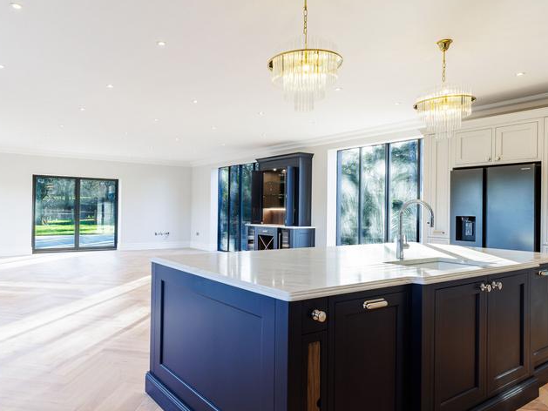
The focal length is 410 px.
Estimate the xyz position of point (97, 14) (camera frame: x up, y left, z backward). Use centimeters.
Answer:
(139, 129, -287)

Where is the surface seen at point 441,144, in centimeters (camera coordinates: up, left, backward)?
(78, -211, -560)

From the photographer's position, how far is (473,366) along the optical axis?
96.0 inches

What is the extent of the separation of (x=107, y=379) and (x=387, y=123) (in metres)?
5.55

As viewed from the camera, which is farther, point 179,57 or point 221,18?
point 179,57

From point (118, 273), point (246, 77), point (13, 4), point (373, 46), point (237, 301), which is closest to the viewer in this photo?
point (237, 301)

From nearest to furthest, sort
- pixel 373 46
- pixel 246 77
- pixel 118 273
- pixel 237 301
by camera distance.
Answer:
pixel 237 301, pixel 373 46, pixel 246 77, pixel 118 273

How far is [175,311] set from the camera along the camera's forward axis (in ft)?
7.86

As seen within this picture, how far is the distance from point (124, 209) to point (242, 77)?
7.78 meters

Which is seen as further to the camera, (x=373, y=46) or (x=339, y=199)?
(x=339, y=199)

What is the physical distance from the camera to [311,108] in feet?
9.78

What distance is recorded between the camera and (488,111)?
563 cm

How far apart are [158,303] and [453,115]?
287 cm

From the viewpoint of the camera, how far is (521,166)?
489 cm

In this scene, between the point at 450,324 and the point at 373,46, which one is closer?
the point at 450,324

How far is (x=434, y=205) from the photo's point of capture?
5.65m

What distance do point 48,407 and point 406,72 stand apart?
4.21m

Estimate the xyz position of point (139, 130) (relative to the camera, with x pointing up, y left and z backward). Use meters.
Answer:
(1.35, 2.43, -7.17)

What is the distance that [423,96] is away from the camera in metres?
3.79

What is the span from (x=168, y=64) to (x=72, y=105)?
2.30 m

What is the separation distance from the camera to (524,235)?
4854 mm

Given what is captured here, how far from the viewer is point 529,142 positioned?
16.1 feet

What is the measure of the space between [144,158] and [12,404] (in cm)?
927
